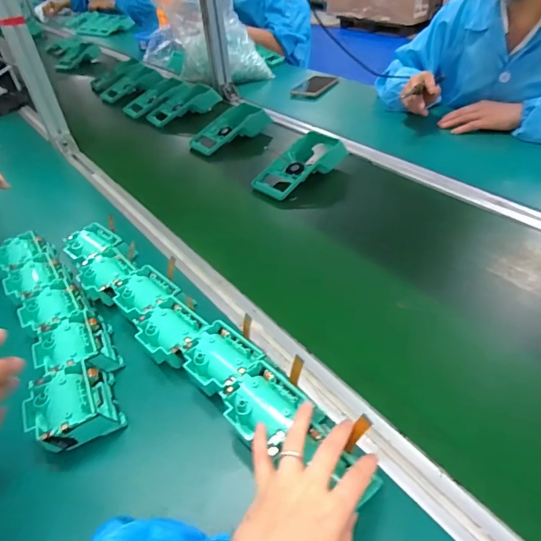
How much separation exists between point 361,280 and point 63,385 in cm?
52.2

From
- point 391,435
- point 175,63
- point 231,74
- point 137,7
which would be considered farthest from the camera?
point 137,7

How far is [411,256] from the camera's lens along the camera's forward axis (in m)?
0.745

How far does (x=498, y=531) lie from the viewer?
33.3cm

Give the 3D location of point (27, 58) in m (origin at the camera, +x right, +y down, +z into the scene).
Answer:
(-0.474, -0.415, 0.835)

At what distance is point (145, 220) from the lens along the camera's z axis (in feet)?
2.300

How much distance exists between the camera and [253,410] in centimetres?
39.2

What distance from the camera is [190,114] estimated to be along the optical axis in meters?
1.073

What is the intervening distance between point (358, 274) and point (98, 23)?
1955 mm

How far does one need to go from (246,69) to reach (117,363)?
99.3 cm

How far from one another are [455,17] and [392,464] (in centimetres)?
95.5

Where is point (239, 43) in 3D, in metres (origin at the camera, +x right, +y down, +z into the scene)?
(-0.087, -0.633, 1.196)

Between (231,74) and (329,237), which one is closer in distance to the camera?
(329,237)

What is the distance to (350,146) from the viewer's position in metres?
0.819

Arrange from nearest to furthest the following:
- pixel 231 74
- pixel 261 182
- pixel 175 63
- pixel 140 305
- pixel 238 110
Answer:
pixel 140 305 < pixel 261 182 < pixel 238 110 < pixel 231 74 < pixel 175 63

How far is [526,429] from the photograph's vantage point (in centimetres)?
64.3

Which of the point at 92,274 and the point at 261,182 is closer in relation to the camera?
the point at 92,274

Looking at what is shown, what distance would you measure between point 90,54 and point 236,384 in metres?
1.565

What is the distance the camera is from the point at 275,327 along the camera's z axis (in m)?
0.512

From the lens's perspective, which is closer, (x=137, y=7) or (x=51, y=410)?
(x=51, y=410)

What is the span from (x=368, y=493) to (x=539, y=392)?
0.429m

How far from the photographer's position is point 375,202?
2.521 ft

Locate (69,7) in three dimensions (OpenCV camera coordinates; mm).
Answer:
(-1107, -1448, 2357)
